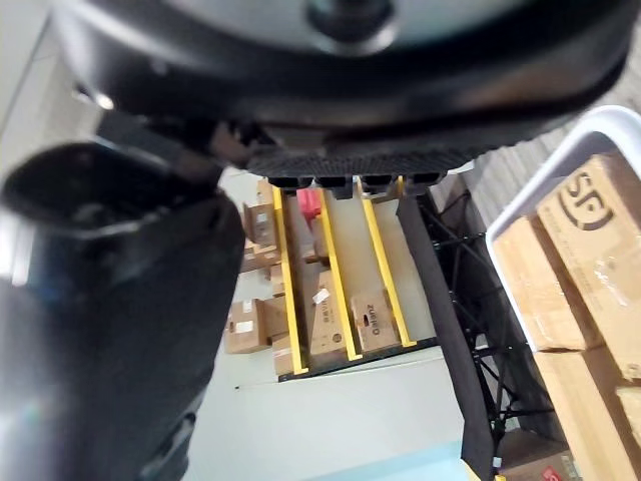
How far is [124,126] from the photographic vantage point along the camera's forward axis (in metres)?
0.064

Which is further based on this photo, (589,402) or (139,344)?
(589,402)

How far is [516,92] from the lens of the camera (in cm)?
4.8

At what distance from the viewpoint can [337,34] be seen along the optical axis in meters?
0.046

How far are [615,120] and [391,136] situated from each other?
1.357 ft

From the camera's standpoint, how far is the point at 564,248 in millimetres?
432

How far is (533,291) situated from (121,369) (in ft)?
1.982

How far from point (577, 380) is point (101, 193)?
1.993 ft

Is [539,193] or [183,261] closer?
[183,261]

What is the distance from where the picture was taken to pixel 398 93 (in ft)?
0.161

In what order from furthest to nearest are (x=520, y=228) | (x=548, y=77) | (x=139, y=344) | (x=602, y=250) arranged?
(x=520, y=228) > (x=602, y=250) > (x=139, y=344) > (x=548, y=77)

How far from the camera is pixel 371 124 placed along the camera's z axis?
0.054m

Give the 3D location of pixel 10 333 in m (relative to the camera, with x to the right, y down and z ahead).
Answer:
(-0.054, 0.015, 0.051)

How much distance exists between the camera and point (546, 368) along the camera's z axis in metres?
0.520

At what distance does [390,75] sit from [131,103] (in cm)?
4.4

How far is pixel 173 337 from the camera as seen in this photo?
76mm

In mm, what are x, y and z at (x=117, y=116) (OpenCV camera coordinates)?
(-43, -26, 62)

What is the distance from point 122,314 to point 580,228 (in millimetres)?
503

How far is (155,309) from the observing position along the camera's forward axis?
2.76 inches

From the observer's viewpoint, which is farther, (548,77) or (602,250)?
(602,250)

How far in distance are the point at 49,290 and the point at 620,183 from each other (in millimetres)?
469

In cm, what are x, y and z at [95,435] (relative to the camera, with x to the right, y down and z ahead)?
(-5.3, 4.3, 6.8)

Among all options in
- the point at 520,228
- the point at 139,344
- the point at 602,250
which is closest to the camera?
the point at 139,344
